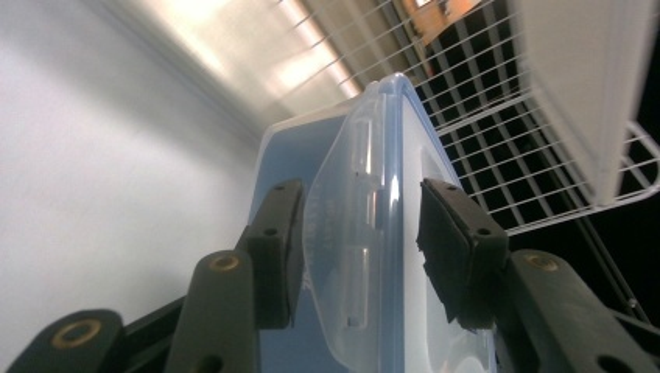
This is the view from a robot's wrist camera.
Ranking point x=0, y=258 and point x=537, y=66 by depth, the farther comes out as point x=537, y=66.
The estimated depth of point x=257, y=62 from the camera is 20.9cm.
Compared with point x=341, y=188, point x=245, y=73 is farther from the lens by 9.5cm.
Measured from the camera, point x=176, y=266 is 12.4cm away.
